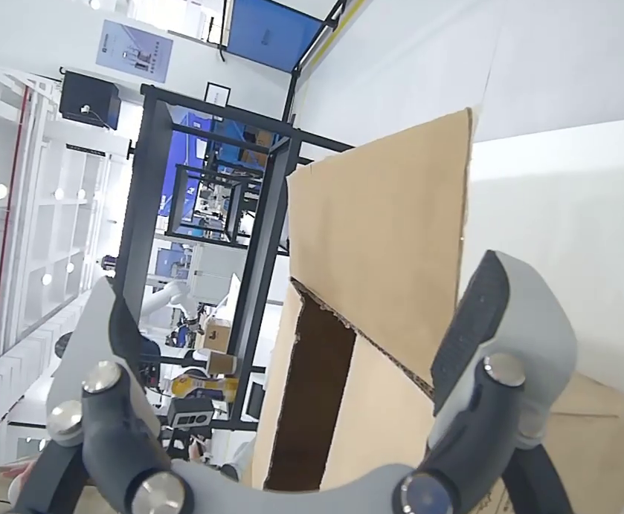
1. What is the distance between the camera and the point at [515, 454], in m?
0.077 m
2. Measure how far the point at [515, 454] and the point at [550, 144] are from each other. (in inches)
12.4 in
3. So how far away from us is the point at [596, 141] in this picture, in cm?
26.4 cm
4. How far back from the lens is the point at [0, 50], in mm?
2880 mm
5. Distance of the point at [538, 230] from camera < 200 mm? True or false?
False
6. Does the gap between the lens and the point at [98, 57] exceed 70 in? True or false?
True
